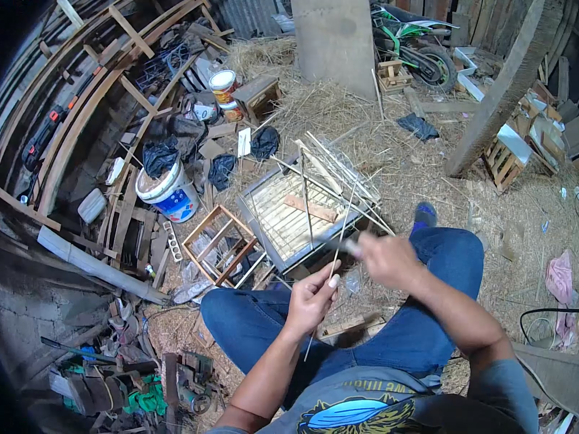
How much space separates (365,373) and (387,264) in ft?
0.83

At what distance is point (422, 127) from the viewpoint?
1044 mm

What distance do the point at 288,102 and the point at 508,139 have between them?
1298 millimetres

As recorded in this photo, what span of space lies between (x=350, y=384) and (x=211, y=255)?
94.6cm

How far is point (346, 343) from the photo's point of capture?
1.966ft

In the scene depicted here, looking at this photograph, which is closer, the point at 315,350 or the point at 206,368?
the point at 315,350

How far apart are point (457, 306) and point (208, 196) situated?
51.21 inches

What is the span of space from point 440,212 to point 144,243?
168.7 centimetres

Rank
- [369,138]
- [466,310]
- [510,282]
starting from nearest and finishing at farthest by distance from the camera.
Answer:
[466,310]
[510,282]
[369,138]

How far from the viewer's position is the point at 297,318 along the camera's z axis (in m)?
0.35

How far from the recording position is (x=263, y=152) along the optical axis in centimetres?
127.2

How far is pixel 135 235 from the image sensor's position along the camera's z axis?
118.6 centimetres

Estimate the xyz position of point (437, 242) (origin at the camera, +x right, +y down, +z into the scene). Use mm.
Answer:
(414, 69, 527)

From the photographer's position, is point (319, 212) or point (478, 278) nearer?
point (478, 278)

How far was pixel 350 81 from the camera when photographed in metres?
1.22

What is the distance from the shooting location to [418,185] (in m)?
0.96

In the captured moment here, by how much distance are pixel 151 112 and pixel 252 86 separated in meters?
0.66

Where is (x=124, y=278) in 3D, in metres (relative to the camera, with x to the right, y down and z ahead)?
(-0.891, 0.314, 0.915)

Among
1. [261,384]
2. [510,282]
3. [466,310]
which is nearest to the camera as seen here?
[466,310]

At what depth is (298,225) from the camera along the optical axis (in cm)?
71.4

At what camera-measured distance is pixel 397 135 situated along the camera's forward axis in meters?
1.10

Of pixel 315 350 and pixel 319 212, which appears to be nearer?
pixel 315 350

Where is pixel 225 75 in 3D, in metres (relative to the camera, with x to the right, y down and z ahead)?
(-0.452, -0.931, 1.224)
